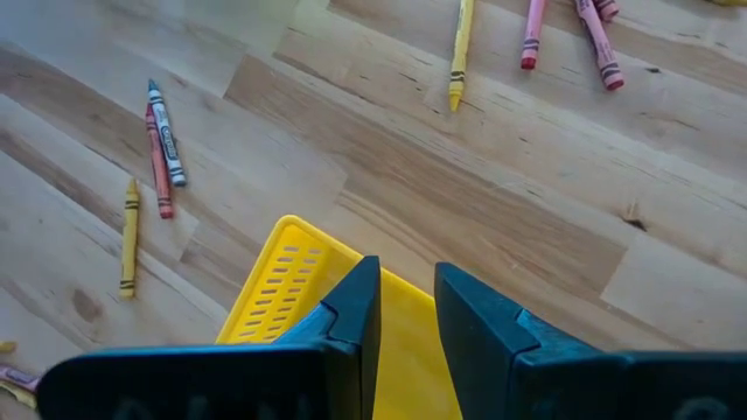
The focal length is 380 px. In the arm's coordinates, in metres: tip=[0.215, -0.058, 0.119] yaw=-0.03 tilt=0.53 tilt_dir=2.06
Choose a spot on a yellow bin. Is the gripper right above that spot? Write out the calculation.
Yellow bin: pixel (274, 296)
Spot straight below the gripper: (457, 259)
Error right in the picture ≈ -0.104 m
Error up in the picture ≈ -0.023 m
Picture right, in the arm's axes = (cos(yaw), sin(yaw)) = (cos(-0.03), sin(-0.03)) = (1.000, -0.030)
Picture up, in the arm's axes = (-sin(yaw), cos(yaw)) = (0.030, 1.000)
Move = error right × picture right + error up × picture up = -0.104 × (1.000, -0.030) + (-0.023) × (0.030, 1.000) = (-0.105, -0.020) m
Target = tip + move = (0.215, -0.058) + (-0.105, -0.020) = (0.110, -0.078) m
Length of the move = √((-0.105)² + (-0.020)²) = 0.107 m
Lined up (within 0.02 m)? 0.107 ≥ 0.02, so no
